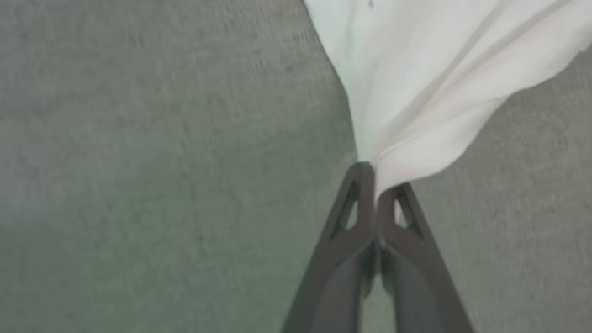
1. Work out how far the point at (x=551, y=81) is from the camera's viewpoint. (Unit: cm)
15.2cm, roughly.
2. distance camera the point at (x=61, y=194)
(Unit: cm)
I'd say 17.2cm.
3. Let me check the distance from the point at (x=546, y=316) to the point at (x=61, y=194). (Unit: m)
Roughly 0.193m in a straight line.
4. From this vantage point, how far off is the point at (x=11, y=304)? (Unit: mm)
I'd say 175mm.
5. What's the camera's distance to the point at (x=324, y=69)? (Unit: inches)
Depth: 6.3in.
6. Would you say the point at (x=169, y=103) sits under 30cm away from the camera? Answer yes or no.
yes
